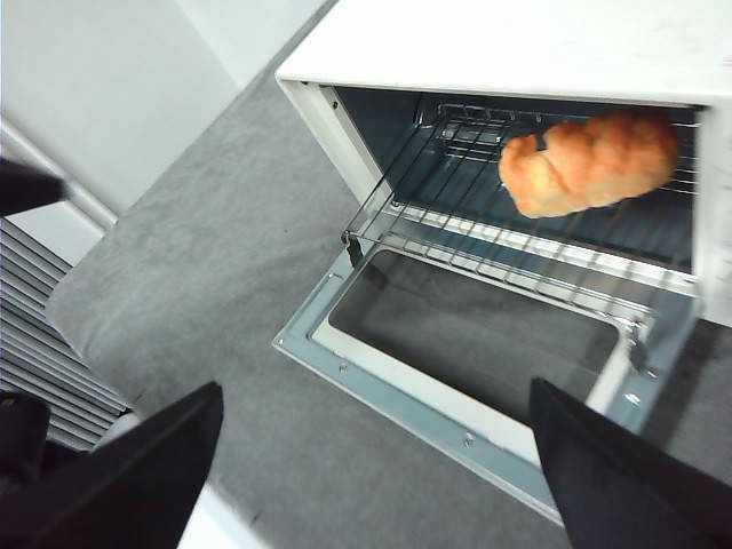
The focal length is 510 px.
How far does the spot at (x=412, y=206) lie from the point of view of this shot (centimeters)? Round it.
48
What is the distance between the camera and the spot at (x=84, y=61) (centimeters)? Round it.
128
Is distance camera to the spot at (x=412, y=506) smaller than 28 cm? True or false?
False
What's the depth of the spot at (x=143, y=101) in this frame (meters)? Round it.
1.41
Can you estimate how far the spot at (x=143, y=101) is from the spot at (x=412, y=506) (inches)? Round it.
55
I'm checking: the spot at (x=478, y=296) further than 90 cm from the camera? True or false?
False
